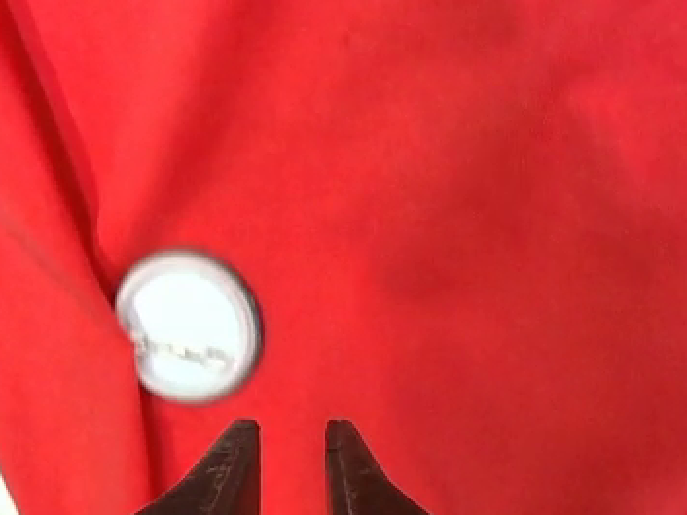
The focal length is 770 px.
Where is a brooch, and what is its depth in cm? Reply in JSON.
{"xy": [189, 327], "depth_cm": 20.6}
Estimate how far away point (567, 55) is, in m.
0.155
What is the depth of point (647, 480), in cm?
18.2
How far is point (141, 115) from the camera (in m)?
0.194
